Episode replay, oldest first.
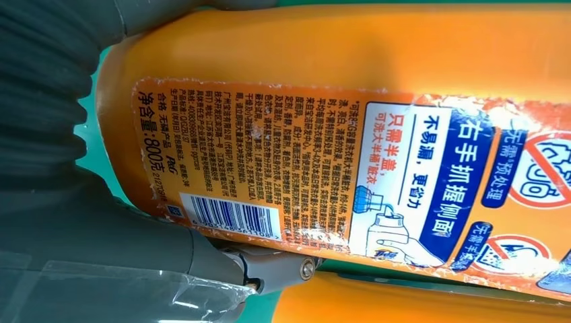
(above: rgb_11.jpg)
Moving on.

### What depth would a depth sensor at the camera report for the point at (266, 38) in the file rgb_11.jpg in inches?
Close to 3.0 inches.

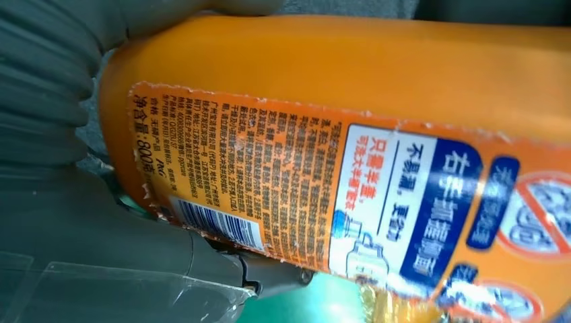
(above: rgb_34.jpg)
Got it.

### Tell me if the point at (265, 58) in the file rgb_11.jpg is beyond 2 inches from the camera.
yes

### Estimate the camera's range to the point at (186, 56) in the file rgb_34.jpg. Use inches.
Close to 3.3 inches.

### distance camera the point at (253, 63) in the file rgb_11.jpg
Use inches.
Estimated at 3.0 inches.

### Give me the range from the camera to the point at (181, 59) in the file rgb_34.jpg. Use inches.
It's roughly 3.3 inches from the lens.

